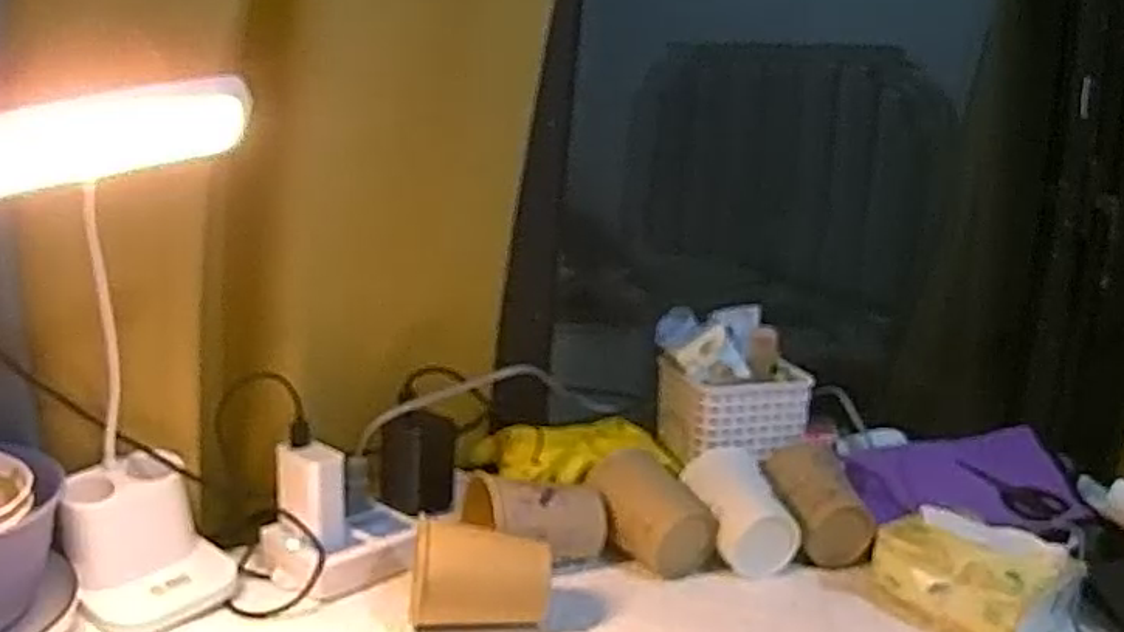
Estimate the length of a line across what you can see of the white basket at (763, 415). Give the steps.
Physical span ≈ 11.8 cm
Edges: (659, 408), (808, 415)
Span in pixels = √((808 − 659)² + (415 − 408)²) = 149 px
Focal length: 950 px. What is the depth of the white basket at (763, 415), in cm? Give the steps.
Depth = focal length × physical span / span in pixels = 950 × 11.8 / 149 = 75.2 cm
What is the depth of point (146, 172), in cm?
47.5
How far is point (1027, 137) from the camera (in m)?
1.24
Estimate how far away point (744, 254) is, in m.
0.98
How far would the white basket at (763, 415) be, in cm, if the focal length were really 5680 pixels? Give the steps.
Depth = focal length × physical span / span in pixels = 5680 × 11.8 / 149 = 449.8 cm
